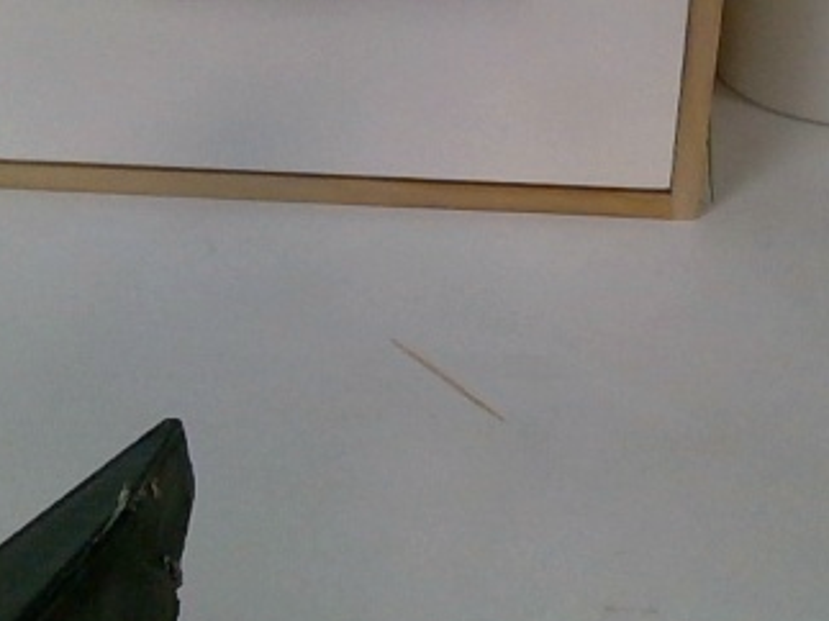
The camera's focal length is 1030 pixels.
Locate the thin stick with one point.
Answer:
(450,381)
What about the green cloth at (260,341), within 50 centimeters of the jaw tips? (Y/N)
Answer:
not in view
